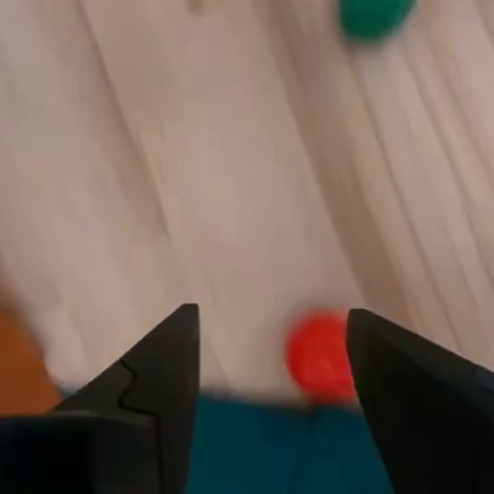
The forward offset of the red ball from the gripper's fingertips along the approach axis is 14.4 centimeters.
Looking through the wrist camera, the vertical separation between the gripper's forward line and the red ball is 10.9 centimeters down.
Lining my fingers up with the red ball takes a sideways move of 4.6 centimeters to the right.
